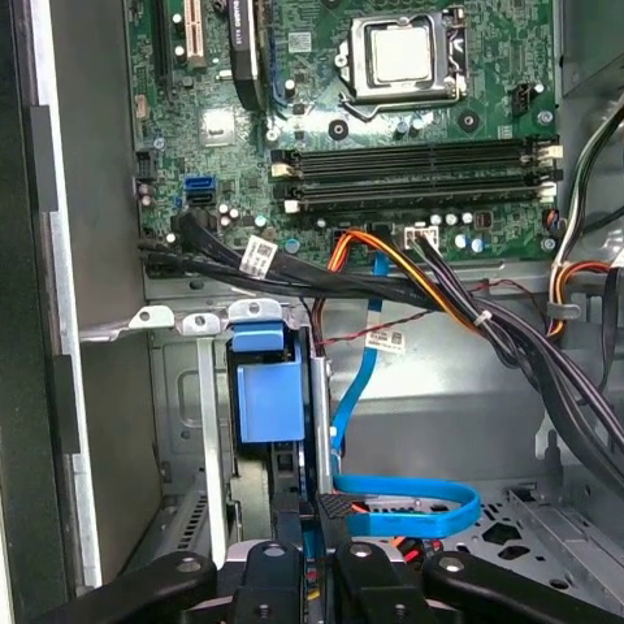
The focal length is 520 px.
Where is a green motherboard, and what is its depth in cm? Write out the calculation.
Position in the image: (195, 129)
Opposite edges: (135, 131), (557, 131)
Size in the image = 557 − 135 = 422 px
Actual size ≈ 24.6 cm
Distance = focal length × actual size / size in the image = 520 × 24.6 / 422 = 30.3 cm
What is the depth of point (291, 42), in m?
0.299
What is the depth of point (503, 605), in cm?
9.4
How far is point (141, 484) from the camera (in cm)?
28.4
